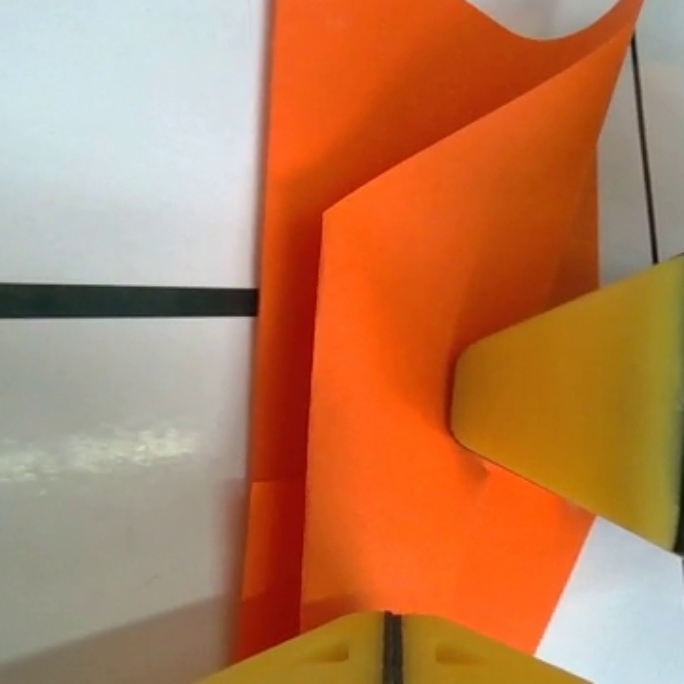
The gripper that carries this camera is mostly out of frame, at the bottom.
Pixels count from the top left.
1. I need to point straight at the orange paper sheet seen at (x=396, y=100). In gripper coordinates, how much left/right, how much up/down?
right 0.1 cm and up 5.8 cm
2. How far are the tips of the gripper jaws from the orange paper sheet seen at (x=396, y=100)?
~8.9 cm
